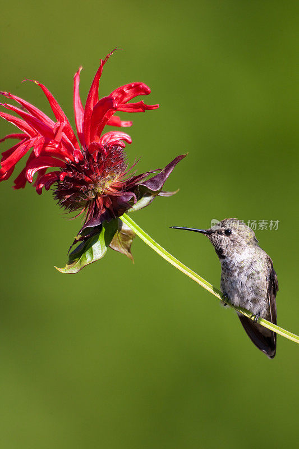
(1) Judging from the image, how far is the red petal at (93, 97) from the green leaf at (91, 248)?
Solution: 0.067 m
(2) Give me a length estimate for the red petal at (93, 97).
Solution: 0.045 m
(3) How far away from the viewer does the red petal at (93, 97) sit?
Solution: 0.293 m
